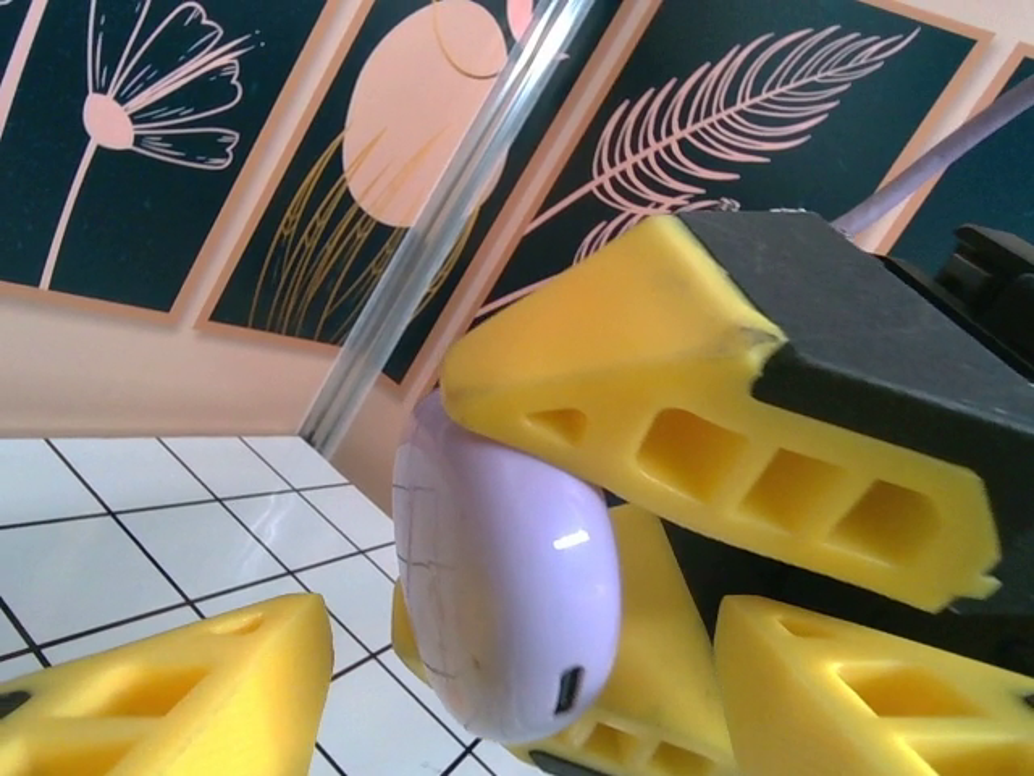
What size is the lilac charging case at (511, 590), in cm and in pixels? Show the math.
Real size: about 3.7 cm
Endpoints: (495, 443), (528, 740)
Size in pixels = sqrt((528 - 495)^2 + (740 - 443)^2) = 299 px
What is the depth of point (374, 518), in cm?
70.0
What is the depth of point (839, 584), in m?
0.116
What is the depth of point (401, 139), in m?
0.687
